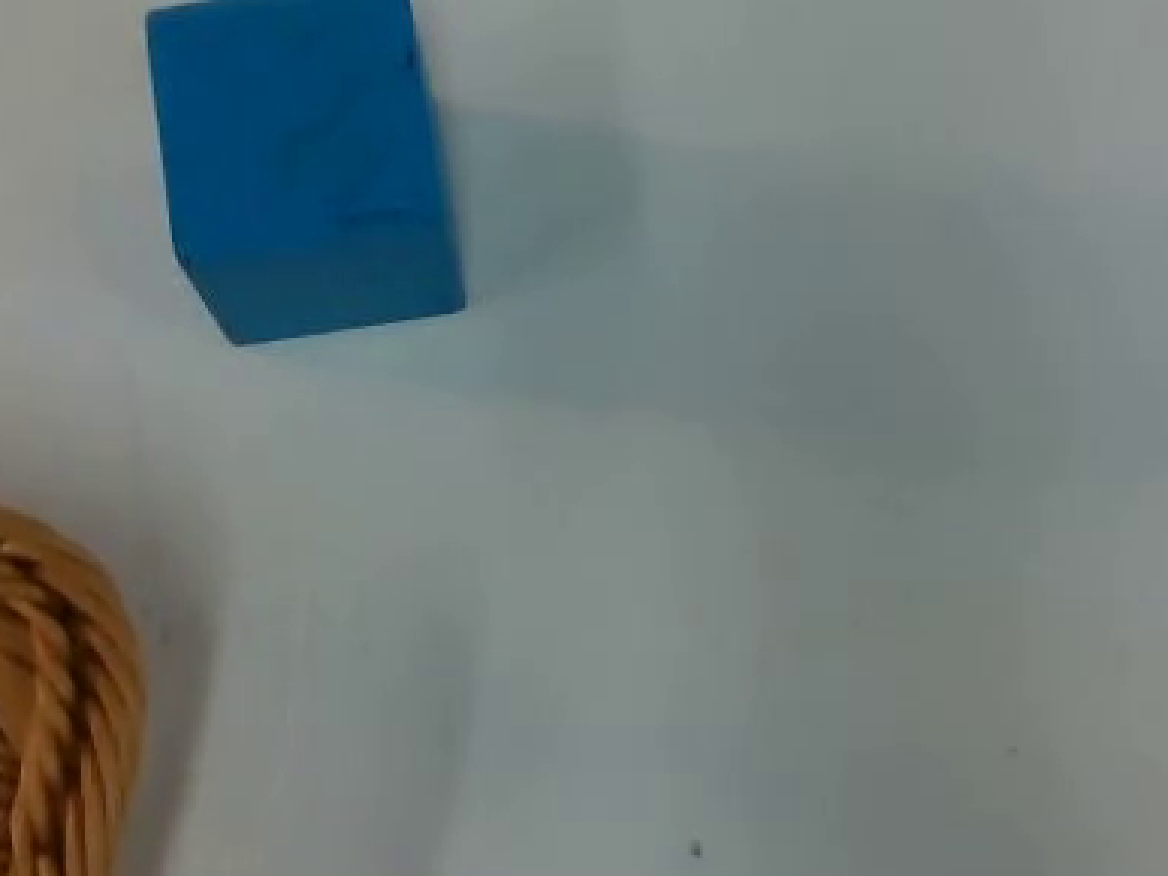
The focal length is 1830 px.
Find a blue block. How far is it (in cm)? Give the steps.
Location: (309, 203)
Endpoints: (166, 182), (435, 140)
Size in the image = √((435 - 166)² + (182 - 140)²) = 272 px
Real size ≈ 4.9 cm
Distance from the camera = focal length × real size / size in the image = 1830 × 4.9 / 272 = 33.0 cm
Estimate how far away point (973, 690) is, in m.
0.36
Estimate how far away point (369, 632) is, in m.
0.36
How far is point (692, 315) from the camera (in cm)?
38.0
